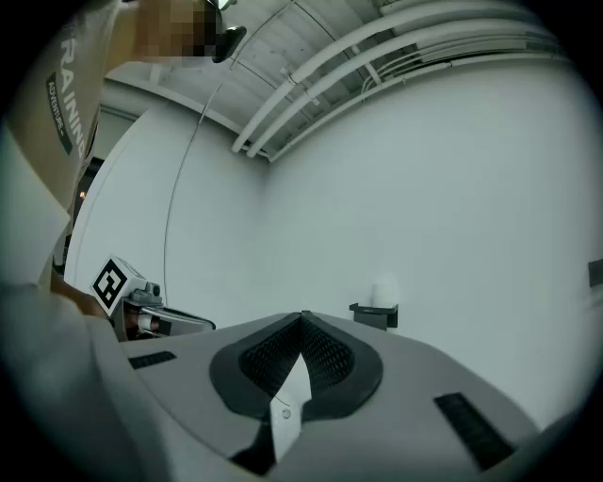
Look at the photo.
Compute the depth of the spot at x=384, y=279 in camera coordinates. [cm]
53.8 cm

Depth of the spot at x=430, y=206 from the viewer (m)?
0.470 m

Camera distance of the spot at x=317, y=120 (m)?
1.072 m

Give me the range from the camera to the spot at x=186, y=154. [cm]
98.1 cm

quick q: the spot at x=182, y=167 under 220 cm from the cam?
yes

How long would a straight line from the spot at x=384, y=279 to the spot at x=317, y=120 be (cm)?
137.3 cm

